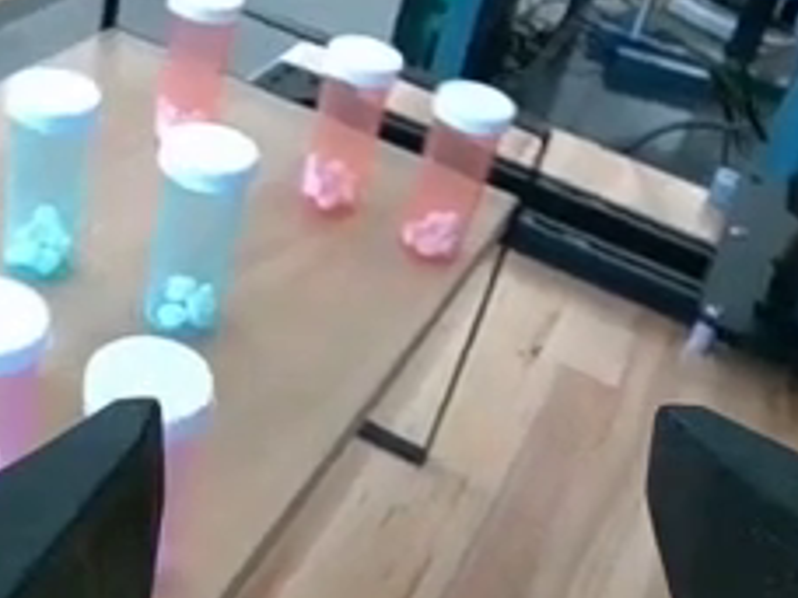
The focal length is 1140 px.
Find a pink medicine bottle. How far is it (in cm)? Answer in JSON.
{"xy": [362, 57], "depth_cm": 39.4}
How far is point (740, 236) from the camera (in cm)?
72.1
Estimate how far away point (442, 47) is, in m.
1.853
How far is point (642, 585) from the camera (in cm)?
50.0
